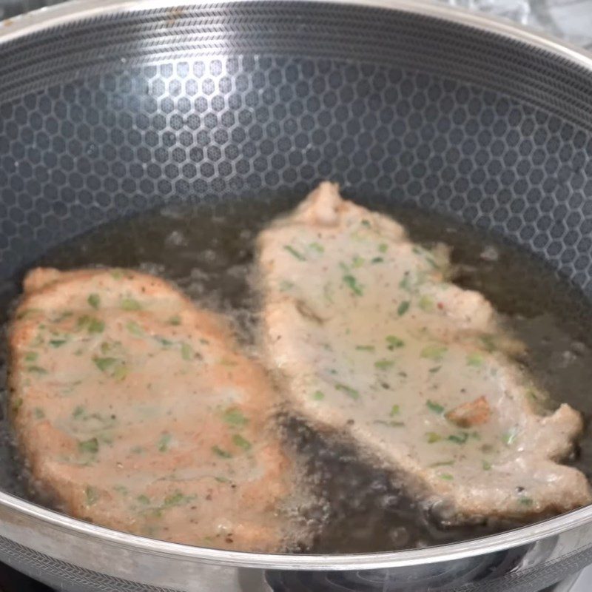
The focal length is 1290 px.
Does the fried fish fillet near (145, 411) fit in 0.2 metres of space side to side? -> Yes.
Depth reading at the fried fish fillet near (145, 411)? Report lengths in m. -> It's roughly 0.510 metres from the lens.
